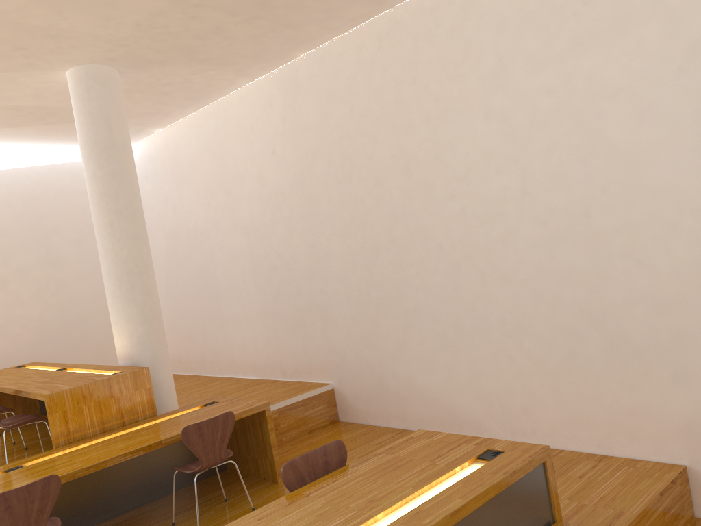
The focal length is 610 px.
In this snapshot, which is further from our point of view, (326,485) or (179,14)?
(179,14)

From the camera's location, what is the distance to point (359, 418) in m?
5.71

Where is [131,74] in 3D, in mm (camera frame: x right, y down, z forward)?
(-1987, -1707, 5515)

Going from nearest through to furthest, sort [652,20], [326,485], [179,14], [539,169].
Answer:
[326,485], [652,20], [539,169], [179,14]

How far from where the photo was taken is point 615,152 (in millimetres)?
3661

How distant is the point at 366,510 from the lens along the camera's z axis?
2.31 meters

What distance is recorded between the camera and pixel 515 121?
412cm

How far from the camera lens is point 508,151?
13.7ft

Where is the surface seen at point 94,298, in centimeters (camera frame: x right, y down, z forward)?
(-341, 47, 807)

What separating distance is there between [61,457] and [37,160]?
5.21m

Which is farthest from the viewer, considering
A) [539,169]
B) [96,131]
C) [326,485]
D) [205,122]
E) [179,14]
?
[205,122]

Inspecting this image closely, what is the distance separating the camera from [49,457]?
159 inches

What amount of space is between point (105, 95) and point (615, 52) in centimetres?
399

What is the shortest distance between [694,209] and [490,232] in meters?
1.35

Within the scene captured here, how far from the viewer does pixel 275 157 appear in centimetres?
611

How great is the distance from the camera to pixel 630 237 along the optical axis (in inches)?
144

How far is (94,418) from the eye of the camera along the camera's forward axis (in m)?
4.42

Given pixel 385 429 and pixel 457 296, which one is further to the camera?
pixel 385 429

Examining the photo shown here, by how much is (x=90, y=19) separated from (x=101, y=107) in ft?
3.05

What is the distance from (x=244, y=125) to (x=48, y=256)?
3.32 metres

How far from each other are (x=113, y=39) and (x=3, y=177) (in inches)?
147

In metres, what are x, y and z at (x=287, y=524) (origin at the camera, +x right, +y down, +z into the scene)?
(-0.24, 0.99, 2.30)

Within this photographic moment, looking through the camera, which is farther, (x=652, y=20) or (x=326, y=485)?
(x=652, y=20)
